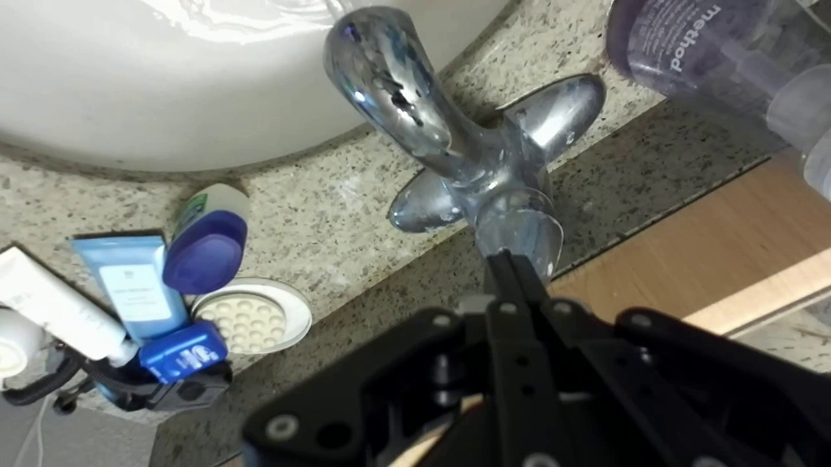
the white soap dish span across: 8.5 cm
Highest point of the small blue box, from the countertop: 3.9 cm
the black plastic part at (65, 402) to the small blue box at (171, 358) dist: 14.6 cm
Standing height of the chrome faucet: 7.7 cm
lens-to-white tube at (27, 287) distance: 30.4 cm
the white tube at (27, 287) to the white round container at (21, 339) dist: 5.5 cm
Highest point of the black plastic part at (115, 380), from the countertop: 3.9 cm
